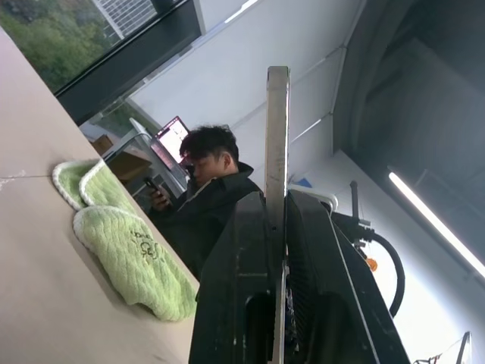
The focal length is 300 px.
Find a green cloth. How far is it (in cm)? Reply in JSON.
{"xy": [142, 271], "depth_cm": 37.7}
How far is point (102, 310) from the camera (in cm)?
30.6
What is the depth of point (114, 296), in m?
0.337
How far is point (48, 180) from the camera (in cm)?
36.5
